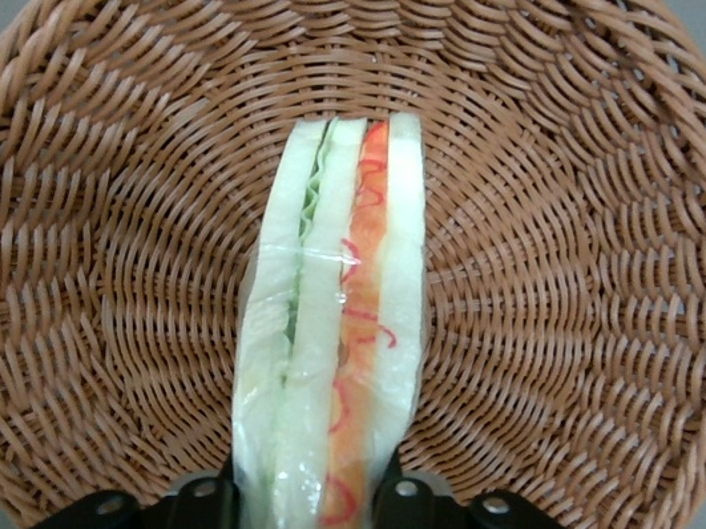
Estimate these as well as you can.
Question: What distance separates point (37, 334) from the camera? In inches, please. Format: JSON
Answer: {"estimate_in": 8.2}

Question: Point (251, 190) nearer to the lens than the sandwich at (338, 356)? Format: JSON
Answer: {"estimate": false}

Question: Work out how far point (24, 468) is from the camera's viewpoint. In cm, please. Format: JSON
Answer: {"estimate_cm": 19.8}

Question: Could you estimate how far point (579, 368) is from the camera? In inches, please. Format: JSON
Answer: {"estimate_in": 8.7}

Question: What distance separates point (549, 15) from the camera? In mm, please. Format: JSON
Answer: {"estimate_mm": 166}

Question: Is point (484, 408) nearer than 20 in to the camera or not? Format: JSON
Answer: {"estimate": true}

